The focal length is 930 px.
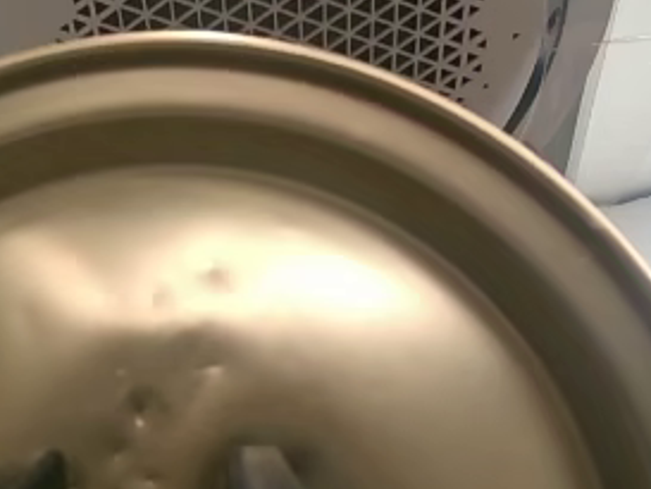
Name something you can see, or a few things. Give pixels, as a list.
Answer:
- lid (420, 401)

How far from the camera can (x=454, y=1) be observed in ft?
4.50

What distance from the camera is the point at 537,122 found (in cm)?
161.3

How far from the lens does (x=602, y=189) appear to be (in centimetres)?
257.3

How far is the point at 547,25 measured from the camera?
147.4 centimetres

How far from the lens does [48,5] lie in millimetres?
1202
